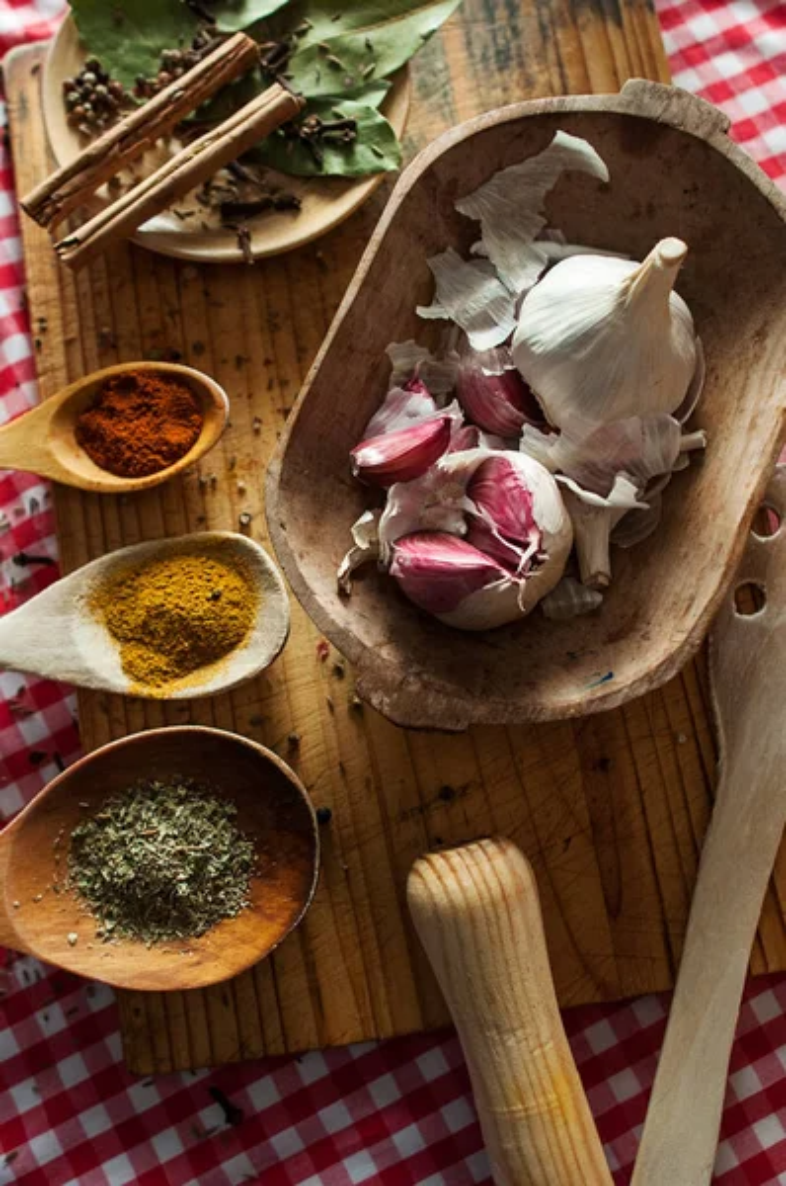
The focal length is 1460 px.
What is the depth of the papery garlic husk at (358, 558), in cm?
39.1
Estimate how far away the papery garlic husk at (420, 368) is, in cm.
40.5
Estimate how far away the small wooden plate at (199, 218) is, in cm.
43.0
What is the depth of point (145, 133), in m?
0.424
